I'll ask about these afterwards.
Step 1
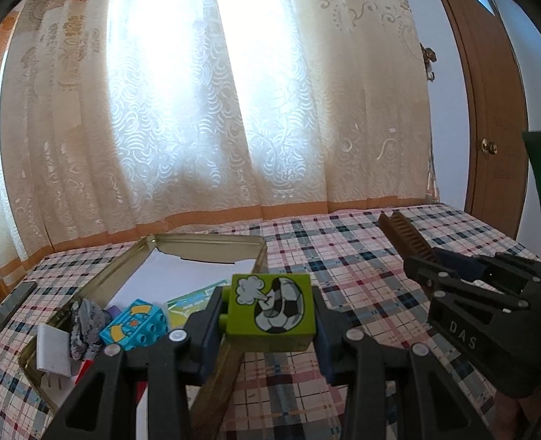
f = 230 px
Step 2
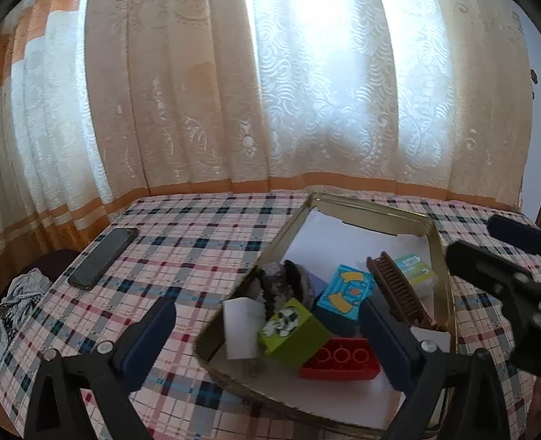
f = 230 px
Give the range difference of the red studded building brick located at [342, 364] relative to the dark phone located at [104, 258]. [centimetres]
-16.3 centimetres
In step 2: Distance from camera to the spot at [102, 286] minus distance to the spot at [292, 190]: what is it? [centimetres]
-22.3 centimetres
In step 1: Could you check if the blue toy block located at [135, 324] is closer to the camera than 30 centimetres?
yep
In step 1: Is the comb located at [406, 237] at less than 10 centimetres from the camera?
nope
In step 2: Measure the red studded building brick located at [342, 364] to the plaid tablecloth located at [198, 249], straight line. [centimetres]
25.8 centimetres
